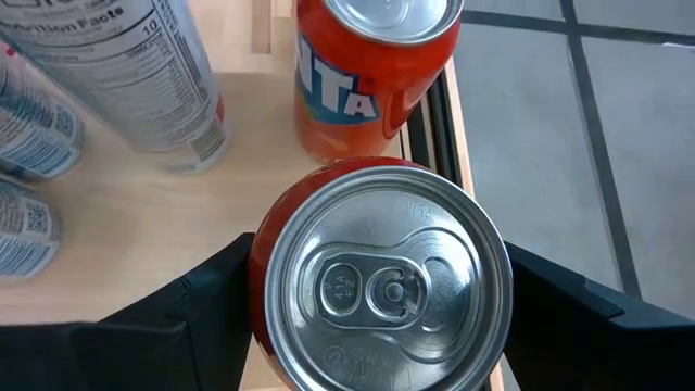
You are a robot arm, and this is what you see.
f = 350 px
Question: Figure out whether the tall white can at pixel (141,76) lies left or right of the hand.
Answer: That's left.

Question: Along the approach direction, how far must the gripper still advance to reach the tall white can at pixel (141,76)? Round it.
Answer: 3 centimeters or so.

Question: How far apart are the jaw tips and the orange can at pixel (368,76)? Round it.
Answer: 6 centimeters, roughly.

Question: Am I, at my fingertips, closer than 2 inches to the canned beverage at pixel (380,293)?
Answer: yes

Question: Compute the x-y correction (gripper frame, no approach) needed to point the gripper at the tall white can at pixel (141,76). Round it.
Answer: Shift 8 centimeters left and 5 centimeters up.

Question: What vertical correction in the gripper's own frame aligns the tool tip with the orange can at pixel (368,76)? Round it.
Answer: Move 5 centimeters up.

